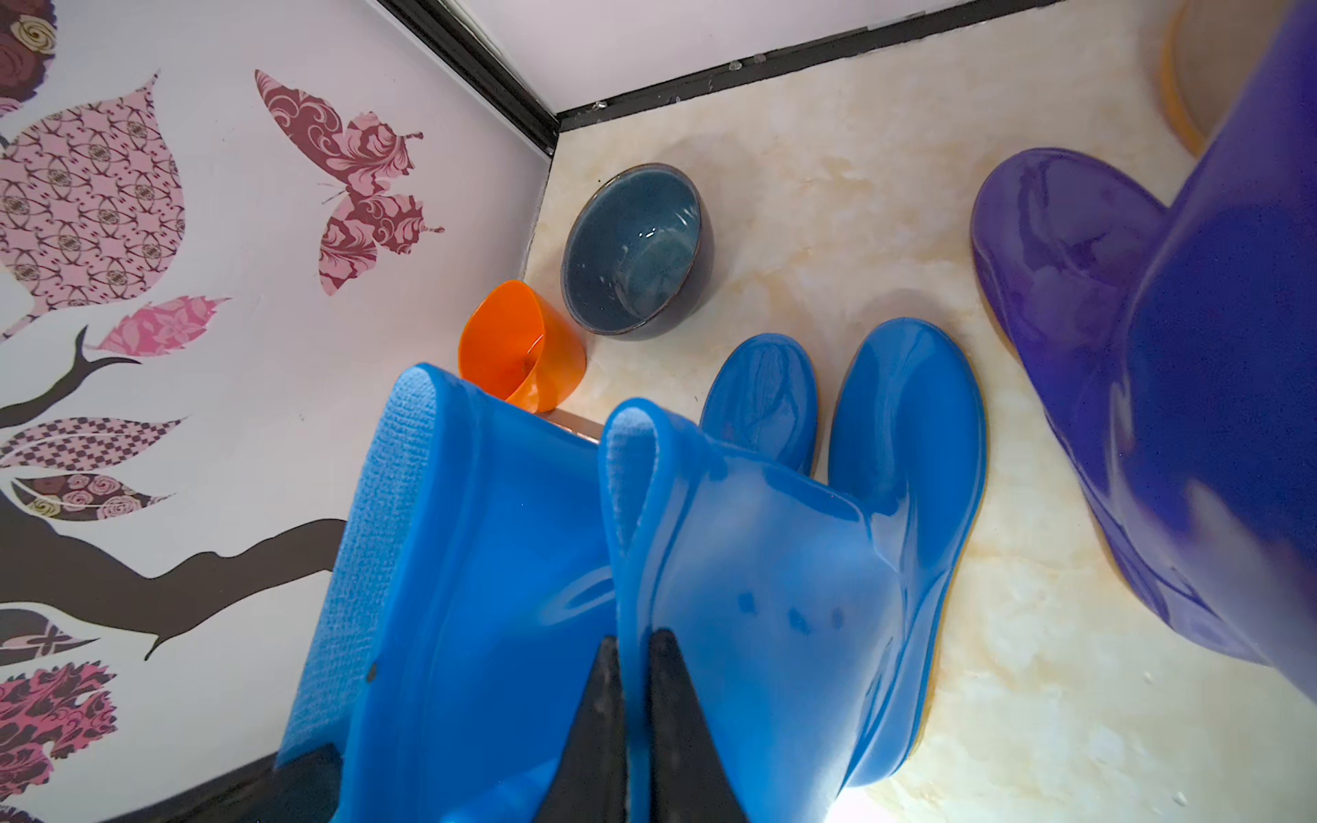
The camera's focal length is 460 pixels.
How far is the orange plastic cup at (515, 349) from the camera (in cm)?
46.0
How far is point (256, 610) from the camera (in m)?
0.444
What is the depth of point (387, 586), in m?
0.162
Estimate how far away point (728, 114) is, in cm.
43.2
